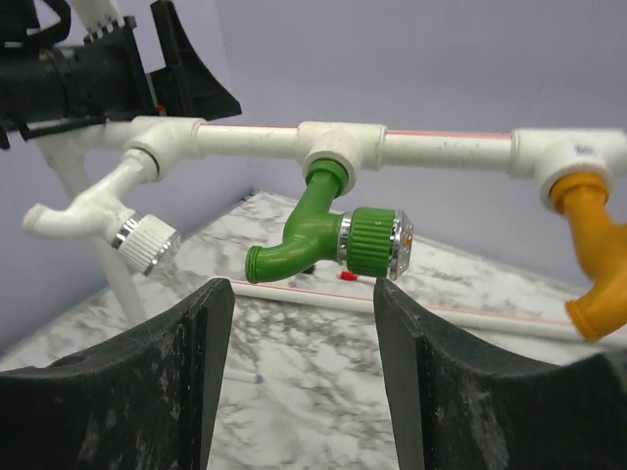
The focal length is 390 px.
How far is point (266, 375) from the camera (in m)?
0.57
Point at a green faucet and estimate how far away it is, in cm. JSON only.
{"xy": [368, 239], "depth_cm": 19.0}
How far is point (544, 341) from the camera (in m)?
0.58
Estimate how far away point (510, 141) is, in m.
0.25
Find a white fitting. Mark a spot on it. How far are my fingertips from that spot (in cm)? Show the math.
Where the fingertips would meet: at (301, 288), depth ≈ 14.9 cm
White fitting: at (349, 144), depth ≈ 25.7 cm
Ahead = object depth - fingertip depth = 25.7 - 14.9 = 10.8 cm
Right of the fingertips ≈ 2.8 cm
Down from the fingertips ≈ -8.2 cm
Total distance = √(ahead² + right² + down²) = √(10.8² + 2.8² + (-8.2)²) = 13.8 cm
